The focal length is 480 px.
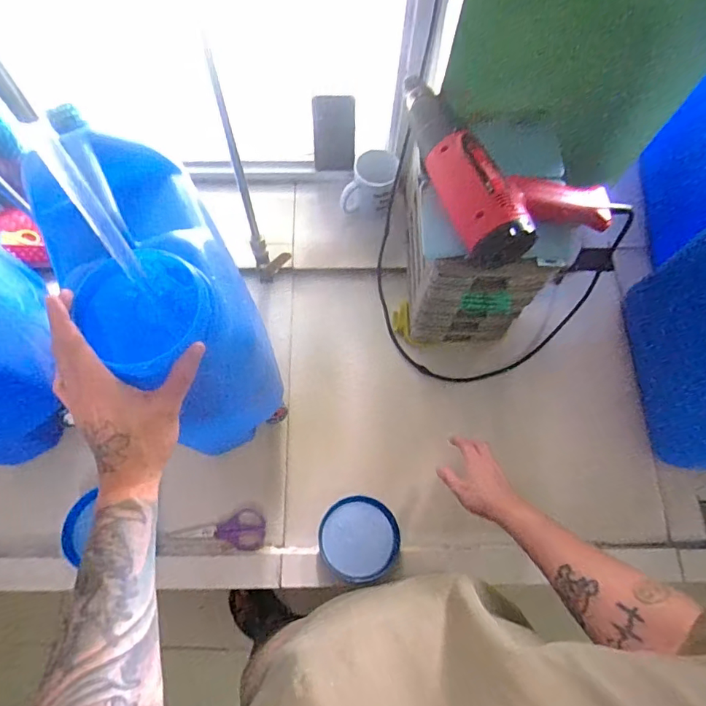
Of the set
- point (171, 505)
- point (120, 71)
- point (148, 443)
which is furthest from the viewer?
point (120, 71)

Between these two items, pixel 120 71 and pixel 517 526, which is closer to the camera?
pixel 517 526

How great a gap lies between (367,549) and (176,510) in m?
0.306

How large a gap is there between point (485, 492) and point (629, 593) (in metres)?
0.203

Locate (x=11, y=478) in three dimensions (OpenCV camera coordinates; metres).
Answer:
(-0.600, 0.221, 0.847)

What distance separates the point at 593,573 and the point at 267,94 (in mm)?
898

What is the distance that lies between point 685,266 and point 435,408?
472 millimetres

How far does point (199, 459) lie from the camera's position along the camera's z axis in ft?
2.524

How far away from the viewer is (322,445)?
79.7 centimetres

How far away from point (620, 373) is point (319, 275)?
1.844 feet

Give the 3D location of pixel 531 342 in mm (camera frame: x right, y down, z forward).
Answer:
(327, -19, 885)

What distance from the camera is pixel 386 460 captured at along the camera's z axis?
2.597 ft

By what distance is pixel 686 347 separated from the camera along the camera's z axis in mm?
810

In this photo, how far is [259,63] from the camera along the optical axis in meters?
0.855

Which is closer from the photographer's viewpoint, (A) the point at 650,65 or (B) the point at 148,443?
(B) the point at 148,443

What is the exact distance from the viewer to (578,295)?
0.856 m

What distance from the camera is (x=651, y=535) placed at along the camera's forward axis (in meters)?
0.794

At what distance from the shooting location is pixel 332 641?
416 millimetres

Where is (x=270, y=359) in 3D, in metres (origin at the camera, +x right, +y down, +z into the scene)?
(-0.126, 0.009, 0.733)

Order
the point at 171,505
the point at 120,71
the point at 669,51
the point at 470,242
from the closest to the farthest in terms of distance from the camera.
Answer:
the point at 470,242
the point at 669,51
the point at 171,505
the point at 120,71

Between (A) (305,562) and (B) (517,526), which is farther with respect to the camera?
(A) (305,562)

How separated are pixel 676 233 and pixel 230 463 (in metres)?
0.854

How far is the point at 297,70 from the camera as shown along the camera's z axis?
2.817ft
